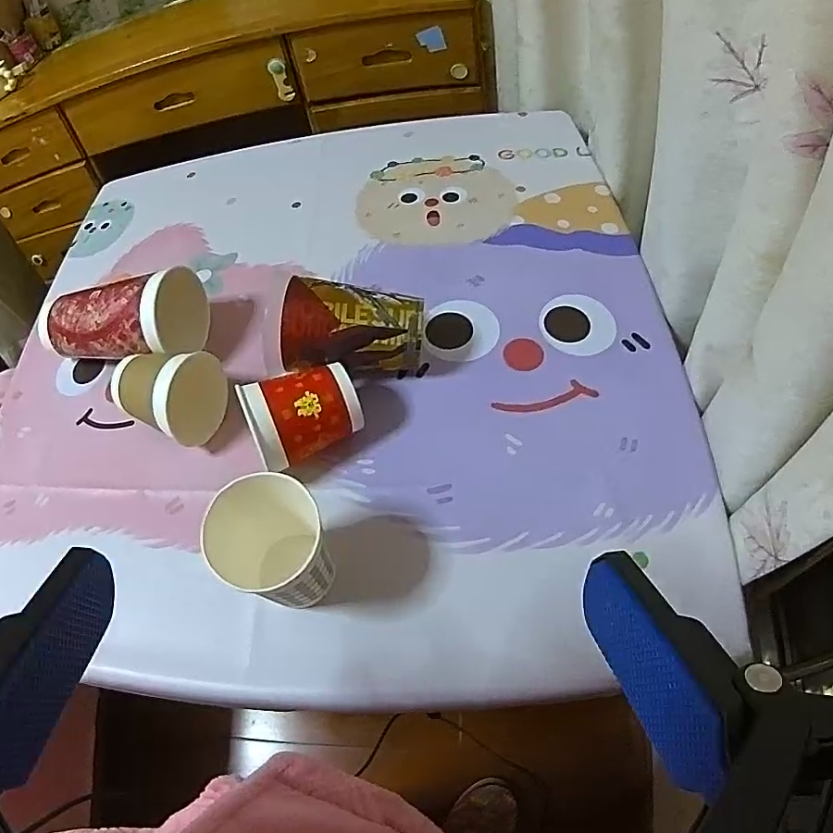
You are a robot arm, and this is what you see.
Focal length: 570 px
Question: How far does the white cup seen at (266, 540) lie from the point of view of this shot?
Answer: 39.4 cm.

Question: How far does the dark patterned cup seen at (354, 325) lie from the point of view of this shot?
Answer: 47.5 cm.

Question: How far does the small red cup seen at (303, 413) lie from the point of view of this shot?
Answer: 44.5 cm.

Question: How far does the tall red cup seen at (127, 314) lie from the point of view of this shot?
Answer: 51.2 cm.

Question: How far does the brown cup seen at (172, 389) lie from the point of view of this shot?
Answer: 46.6 cm.

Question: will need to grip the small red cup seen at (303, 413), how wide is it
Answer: 9.0 cm.

